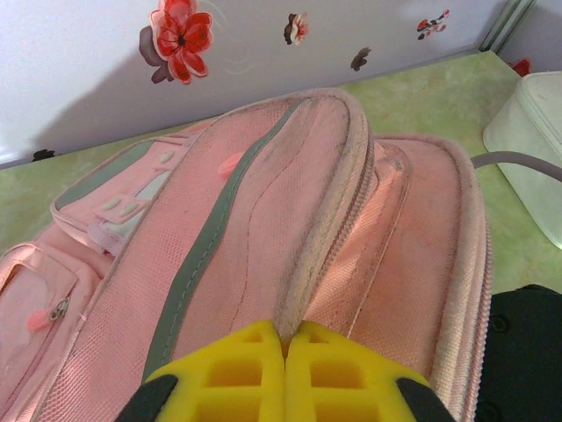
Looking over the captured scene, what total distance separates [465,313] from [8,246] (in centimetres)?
44.1

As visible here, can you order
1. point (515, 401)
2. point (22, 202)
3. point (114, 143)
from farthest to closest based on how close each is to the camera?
point (114, 143), point (22, 202), point (515, 401)

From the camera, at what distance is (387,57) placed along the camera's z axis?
58.3cm

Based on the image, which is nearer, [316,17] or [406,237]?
[406,237]

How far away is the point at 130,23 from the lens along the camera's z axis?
36.5cm

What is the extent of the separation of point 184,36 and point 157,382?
42.4cm

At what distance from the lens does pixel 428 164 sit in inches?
5.12

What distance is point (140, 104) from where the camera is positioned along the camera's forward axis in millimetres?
446

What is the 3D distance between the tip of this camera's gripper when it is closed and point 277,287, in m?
0.009

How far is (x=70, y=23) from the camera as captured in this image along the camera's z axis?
341 millimetres

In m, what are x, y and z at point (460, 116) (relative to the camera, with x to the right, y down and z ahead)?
(0.284, -0.149, 0.542)

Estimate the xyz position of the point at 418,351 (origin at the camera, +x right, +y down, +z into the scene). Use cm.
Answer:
(3.7, 3.7, 9.1)

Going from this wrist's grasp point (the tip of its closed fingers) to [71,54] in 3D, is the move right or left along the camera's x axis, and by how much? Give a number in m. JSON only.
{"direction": "left", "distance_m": 0.223}

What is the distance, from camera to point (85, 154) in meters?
0.442

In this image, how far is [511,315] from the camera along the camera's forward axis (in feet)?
0.361

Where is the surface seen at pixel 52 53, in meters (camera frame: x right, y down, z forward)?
(-0.237, -0.163, 0.353)

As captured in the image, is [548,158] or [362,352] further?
[548,158]

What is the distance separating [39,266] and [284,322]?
0.291 meters

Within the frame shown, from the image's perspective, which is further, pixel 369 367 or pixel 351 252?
pixel 351 252

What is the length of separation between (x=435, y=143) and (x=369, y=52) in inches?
18.93

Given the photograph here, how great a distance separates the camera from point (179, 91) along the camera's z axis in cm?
45.8

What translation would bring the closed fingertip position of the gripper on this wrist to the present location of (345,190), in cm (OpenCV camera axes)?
(1.8, -3.6, 0.5)

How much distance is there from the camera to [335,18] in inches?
18.76

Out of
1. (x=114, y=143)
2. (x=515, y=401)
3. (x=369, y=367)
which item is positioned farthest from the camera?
(x=114, y=143)

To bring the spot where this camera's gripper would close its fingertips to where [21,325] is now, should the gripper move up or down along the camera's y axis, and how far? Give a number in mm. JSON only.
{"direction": "down", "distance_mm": 60}

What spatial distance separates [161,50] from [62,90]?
12.0 cm

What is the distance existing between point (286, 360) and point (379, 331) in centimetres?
3.8
